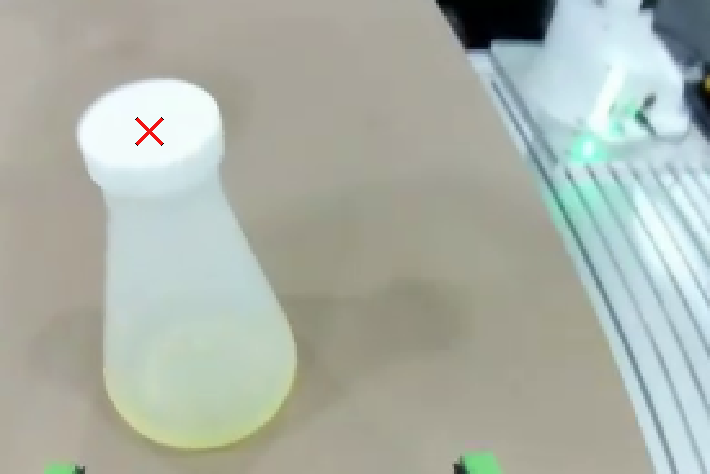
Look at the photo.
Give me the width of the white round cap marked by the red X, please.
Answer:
50 millimetres
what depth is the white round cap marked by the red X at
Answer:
222 millimetres
